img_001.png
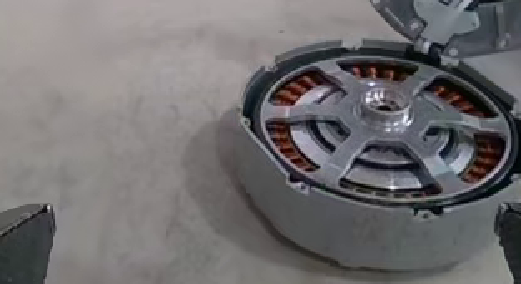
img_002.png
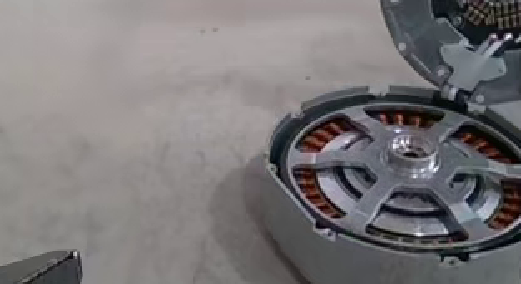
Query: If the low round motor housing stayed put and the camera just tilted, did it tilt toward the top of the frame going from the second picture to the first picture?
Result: No
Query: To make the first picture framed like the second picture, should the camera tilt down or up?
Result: Up
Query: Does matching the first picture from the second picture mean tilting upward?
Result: No
